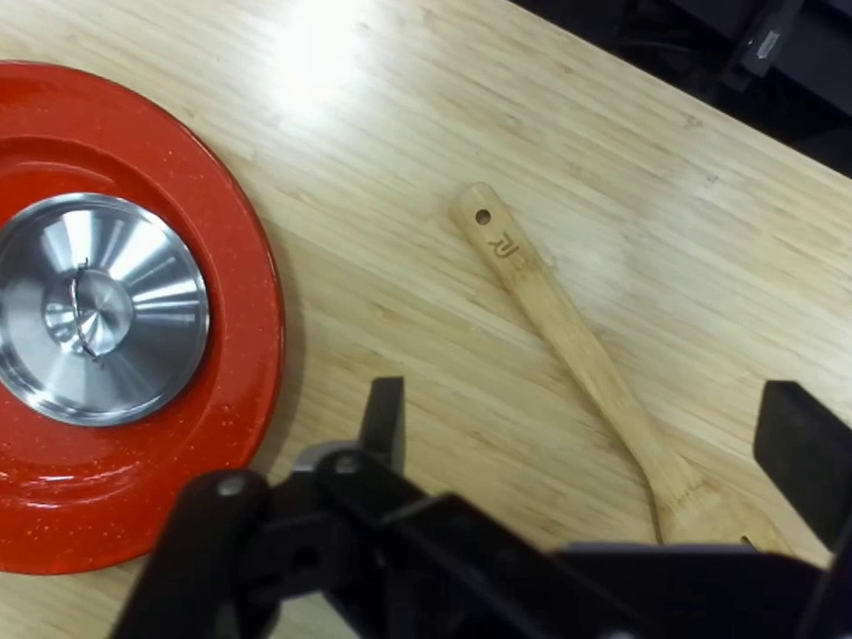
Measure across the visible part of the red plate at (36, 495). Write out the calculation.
Real span ≈ 24.5 cm
Edge pixels: (90, 74), (90, 569)
Apparent span = 569 − 74 = 495 px
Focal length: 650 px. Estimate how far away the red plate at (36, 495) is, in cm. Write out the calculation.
Distance from the camera = focal length × real span / apparent span = 650 × 24.5 / 495 = 32.2 cm
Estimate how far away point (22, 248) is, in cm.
33.1
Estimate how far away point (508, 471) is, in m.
0.36
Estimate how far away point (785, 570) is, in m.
0.09
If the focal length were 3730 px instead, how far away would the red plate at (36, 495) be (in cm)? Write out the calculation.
Distance from the camera = focal length × real span / apparent span = 3730 × 24.5 / 495 = 184.6 cm
